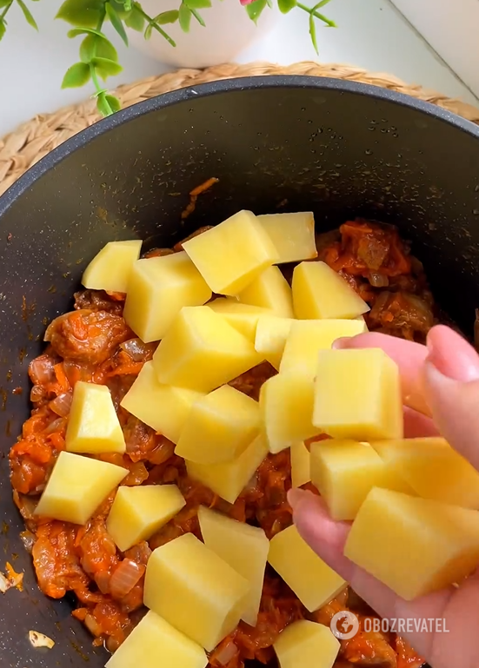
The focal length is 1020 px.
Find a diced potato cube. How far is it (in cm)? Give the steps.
Position in the image: (193, 591)
Opposite edges: (158, 549), (228, 632)
Span in pixels = sqrt((228 - 158)**2 + (632 - 549)**2) = 109 px
Physical span ~ 3.5 cm
Depth = focal length * physical span / span in pixels = 1020 * 3.5 / 109 = 32.8 cm
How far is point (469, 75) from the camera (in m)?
0.415
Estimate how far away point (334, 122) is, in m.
0.334
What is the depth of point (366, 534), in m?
0.278
